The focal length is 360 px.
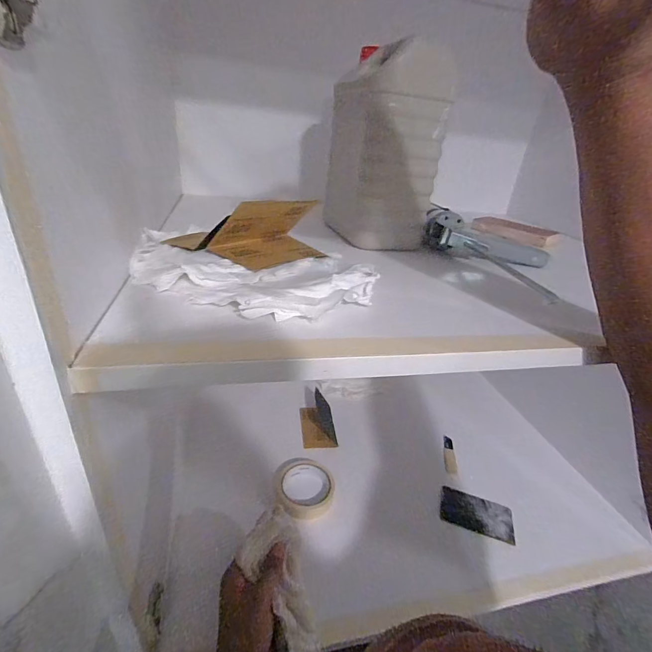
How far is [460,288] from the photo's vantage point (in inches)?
15.32

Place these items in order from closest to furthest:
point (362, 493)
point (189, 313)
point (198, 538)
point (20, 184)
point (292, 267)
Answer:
point (20, 184) < point (189, 313) < point (292, 267) < point (198, 538) < point (362, 493)

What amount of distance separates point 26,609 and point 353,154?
487mm

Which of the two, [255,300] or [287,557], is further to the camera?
[287,557]

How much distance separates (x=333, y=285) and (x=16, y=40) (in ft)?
0.733

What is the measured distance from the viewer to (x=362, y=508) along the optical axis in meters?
0.587

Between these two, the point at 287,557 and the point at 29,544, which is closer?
the point at 29,544

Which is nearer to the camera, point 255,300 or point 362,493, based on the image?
point 255,300

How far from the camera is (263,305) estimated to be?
27.1cm

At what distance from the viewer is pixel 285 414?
0.728m

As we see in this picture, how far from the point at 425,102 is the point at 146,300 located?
0.362 meters

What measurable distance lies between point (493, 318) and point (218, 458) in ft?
1.604

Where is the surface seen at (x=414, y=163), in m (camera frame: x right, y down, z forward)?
(0.106, -0.194, 0.431)

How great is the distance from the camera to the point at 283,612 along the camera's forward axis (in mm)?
392

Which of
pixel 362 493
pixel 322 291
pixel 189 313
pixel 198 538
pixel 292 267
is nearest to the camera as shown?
pixel 189 313

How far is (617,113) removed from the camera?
0.189 meters

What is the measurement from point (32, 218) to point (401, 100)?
373 mm

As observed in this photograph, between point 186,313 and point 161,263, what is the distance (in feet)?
0.314

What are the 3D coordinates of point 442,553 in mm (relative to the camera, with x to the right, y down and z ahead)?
(173, 337, 536)

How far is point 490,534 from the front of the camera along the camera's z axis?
54.8 centimetres

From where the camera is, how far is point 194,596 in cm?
42.1

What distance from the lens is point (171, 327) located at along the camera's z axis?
0.822 ft

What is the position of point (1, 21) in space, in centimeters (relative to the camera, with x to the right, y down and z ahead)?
(-12.6, -11.8, 14.0)
